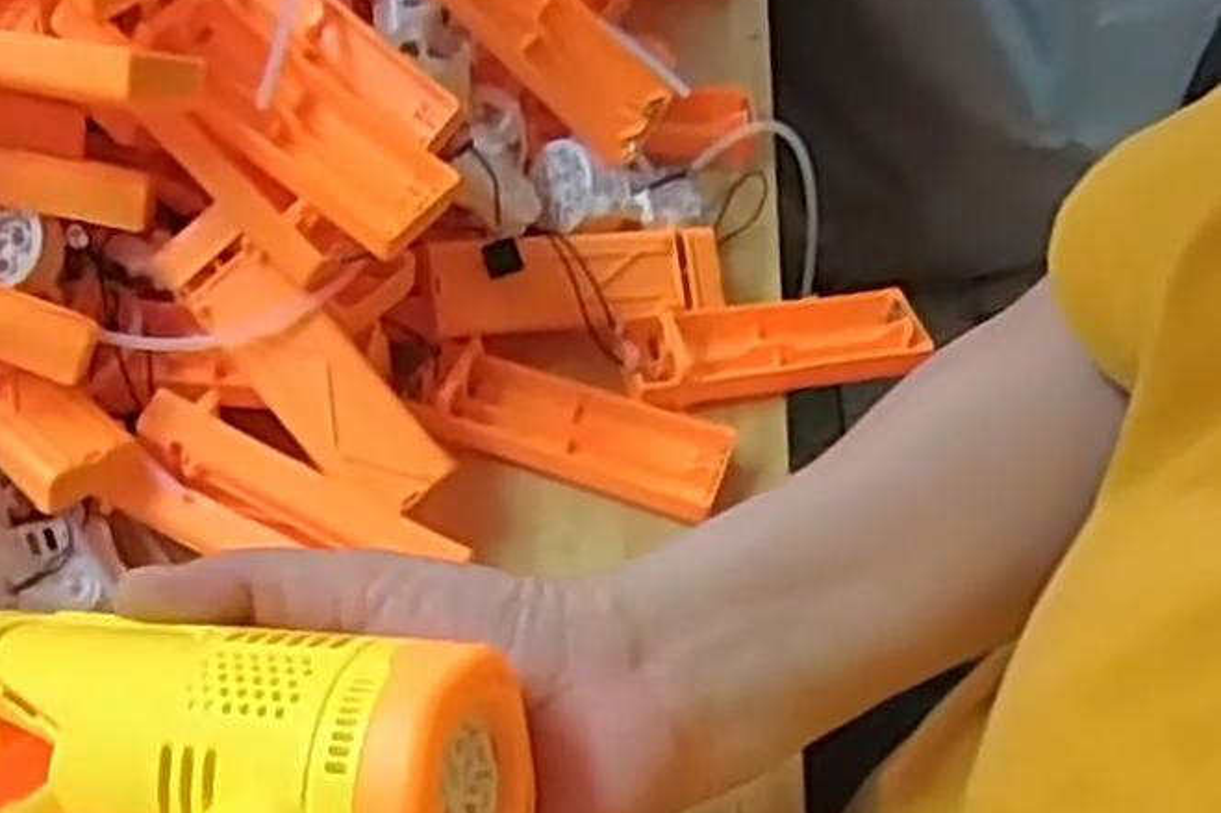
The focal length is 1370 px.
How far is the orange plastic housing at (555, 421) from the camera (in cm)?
45.8
